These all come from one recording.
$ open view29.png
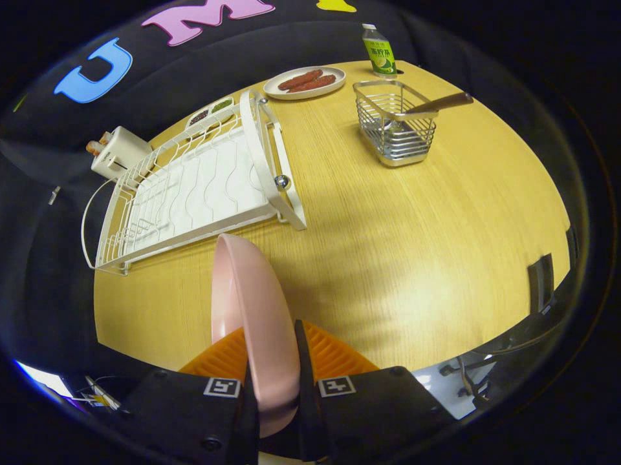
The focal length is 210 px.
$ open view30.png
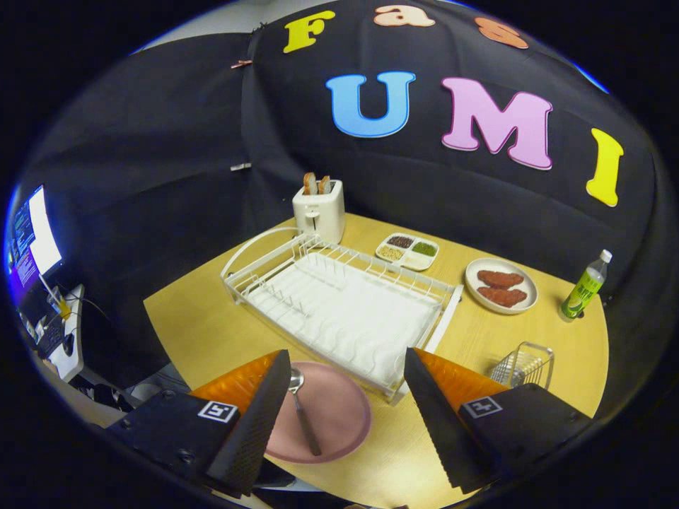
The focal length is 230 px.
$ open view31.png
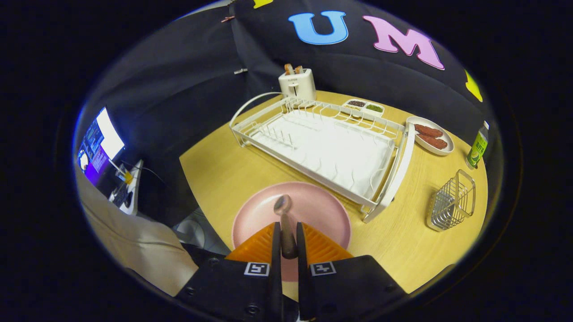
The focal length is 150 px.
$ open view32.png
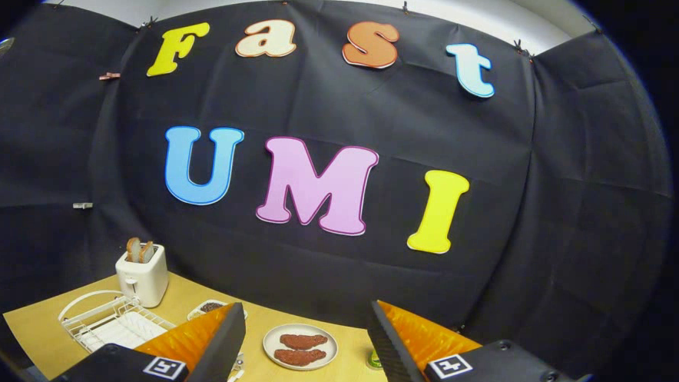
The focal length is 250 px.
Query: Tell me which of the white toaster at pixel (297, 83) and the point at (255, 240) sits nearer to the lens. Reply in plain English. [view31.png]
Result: The nearer one is the point at (255, 240).
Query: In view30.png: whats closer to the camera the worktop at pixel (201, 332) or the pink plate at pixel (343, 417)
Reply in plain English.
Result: It's the pink plate.
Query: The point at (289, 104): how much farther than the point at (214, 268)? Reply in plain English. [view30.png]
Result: Looks like 147mm.
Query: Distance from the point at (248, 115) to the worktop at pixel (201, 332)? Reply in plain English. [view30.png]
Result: 986mm or so.
